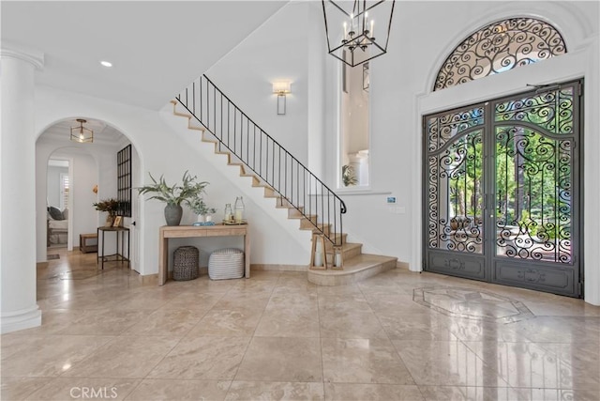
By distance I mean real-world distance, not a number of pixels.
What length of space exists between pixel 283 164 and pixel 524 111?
14.3 feet

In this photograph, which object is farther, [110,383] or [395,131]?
[395,131]

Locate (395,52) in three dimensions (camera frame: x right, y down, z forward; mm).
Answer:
(1750, -2724, 5398)

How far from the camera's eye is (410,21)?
5211mm

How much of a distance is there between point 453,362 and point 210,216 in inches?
149

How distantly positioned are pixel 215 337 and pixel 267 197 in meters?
2.89

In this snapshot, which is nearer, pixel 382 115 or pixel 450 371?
pixel 450 371

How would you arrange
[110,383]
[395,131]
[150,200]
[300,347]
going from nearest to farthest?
[110,383] < [300,347] < [150,200] < [395,131]

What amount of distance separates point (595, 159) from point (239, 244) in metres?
4.99

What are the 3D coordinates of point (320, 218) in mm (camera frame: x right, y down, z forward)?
(442, 391, 6441)

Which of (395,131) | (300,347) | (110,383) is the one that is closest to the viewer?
(110,383)

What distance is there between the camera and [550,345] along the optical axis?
247 cm

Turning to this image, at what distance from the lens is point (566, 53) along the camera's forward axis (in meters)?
3.65

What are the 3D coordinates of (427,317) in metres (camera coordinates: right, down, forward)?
(1.34, 1.22, 3.07)

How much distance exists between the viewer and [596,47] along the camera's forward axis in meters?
3.41

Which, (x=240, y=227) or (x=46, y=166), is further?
(x=46, y=166)

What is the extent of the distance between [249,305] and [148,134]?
10.1ft

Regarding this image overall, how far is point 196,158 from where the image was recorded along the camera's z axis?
497cm

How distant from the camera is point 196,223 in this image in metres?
4.65

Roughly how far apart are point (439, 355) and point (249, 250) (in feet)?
10.7

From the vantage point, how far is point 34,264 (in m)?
2.94

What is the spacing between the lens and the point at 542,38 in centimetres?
391

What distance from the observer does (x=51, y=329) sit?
2.79 metres
